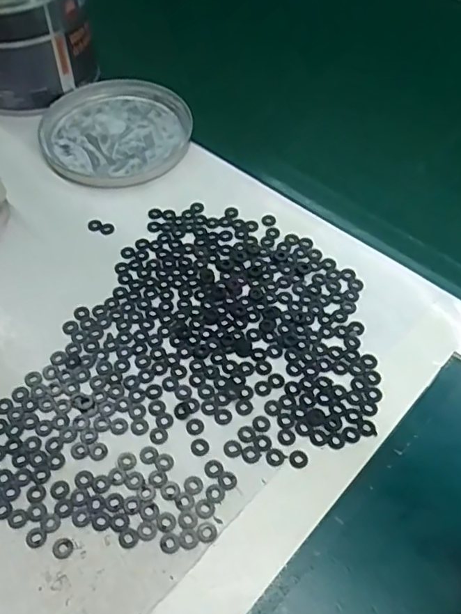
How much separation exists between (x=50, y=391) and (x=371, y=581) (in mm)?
213

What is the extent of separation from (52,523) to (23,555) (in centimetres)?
2.1

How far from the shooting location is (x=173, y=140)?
46.5cm

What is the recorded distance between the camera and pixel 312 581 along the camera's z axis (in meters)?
0.254

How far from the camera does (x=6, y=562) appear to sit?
247 millimetres

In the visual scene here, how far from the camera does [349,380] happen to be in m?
0.327

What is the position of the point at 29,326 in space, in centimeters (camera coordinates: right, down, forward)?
(-13.8, 1.3, 34.2)

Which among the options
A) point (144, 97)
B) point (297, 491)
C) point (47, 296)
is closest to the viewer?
point (297, 491)

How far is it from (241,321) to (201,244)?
7.7cm

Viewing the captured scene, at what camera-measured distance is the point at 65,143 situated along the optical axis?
0.458 m

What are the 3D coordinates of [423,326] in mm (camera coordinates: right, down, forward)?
(130, 15, 358)

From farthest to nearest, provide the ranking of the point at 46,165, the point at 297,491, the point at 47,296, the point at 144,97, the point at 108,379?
the point at 144,97 → the point at 46,165 → the point at 47,296 → the point at 108,379 → the point at 297,491

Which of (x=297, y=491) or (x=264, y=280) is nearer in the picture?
(x=297, y=491)

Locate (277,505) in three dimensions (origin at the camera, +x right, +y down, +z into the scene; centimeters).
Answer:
(2.6, 11.0, 27.7)

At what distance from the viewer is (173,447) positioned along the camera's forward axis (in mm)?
294

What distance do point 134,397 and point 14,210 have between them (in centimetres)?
19.8

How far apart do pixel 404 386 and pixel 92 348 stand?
20.1 centimetres

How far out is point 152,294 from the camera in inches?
14.29

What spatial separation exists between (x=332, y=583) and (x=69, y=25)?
0.468m

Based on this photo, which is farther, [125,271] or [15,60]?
[15,60]

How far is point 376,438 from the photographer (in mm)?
305

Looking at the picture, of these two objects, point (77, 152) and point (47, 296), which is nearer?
point (47, 296)

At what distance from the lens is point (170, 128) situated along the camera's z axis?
1.556ft
